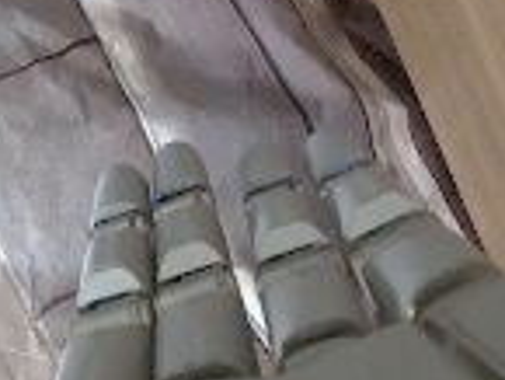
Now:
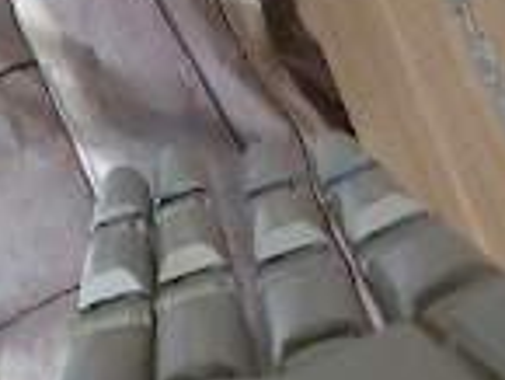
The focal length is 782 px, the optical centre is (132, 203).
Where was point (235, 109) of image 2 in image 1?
[294, 76]
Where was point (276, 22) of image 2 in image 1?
out of view
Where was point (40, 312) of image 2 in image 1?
hidden
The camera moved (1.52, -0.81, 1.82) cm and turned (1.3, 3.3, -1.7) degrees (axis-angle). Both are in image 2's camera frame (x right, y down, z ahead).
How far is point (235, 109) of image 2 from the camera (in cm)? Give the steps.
Same point in image 1: (294, 76)
Lens distortion: small, but non-square pixels can throw off triangulation
Depth by eye ≈ 61.9 cm
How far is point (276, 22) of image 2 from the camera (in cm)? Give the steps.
Same point in image 1: out of view, so can't triangulate
Depth by eye ≈ 63.7 cm
